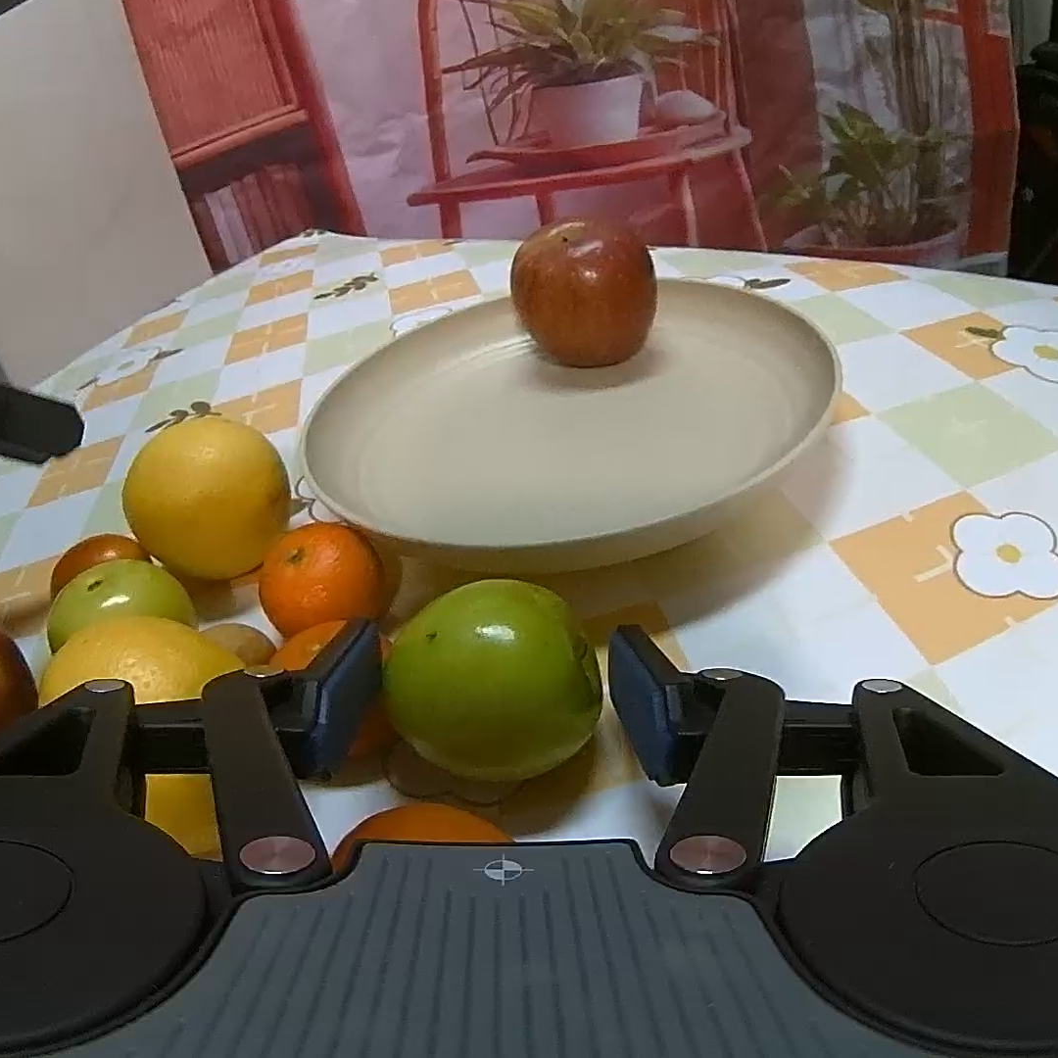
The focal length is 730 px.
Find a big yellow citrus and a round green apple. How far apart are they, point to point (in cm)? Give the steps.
Big yellow citrus: at (204, 498), depth ≈ 22.2 cm
Round green apple: at (492, 675), depth ≈ 12.7 cm
Difference in the image plane ≈ 9.7 cm
Depth difference = 22.2 - 12.7 = 9.5 cm
Total distance = √(difference in the image plane² + depth difference²) = √(9.7² + 9.5²) = 13.6 cm
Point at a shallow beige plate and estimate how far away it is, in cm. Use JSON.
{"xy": [481, 454], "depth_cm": 27.8}
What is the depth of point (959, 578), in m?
0.175
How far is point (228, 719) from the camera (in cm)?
8.5
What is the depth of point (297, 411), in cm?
35.5
